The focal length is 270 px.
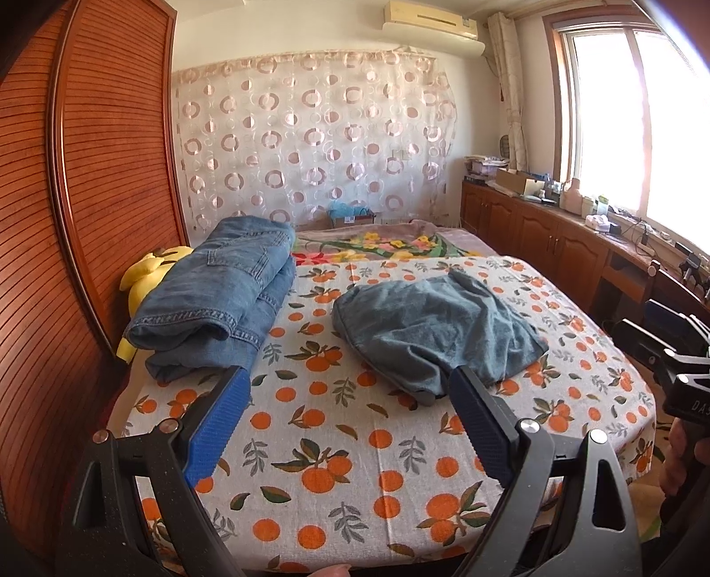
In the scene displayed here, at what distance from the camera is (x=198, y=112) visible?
5.104 ft

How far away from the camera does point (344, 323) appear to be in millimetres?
323

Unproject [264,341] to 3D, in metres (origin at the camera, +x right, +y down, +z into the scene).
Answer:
(-0.105, 0.053, 0.330)

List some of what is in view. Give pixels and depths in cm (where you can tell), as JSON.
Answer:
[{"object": "bed", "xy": [337, 448], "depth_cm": 21.7}, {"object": "yellow plush toy", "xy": [149, 278], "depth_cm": 61.7}, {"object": "crumpled grey-blue pants", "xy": [437, 331], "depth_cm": 29.5}, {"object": "slatted wardrobe", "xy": [89, 178]}]

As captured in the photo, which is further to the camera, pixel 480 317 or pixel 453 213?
pixel 453 213

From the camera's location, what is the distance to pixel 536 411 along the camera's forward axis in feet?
0.740

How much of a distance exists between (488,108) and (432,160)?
2.717 feet

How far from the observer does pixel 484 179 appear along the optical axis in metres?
1.888

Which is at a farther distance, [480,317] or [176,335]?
[480,317]

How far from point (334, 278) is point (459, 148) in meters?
2.189

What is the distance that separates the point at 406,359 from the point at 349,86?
7.257ft

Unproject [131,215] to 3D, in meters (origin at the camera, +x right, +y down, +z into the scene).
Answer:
(-0.769, -0.293, 0.713)

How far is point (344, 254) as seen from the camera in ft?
4.125

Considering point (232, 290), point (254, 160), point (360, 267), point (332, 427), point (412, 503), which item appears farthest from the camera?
point (254, 160)

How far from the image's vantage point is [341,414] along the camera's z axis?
249mm

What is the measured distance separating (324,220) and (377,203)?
465 millimetres

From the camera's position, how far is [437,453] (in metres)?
0.206

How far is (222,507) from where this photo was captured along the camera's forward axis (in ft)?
0.521
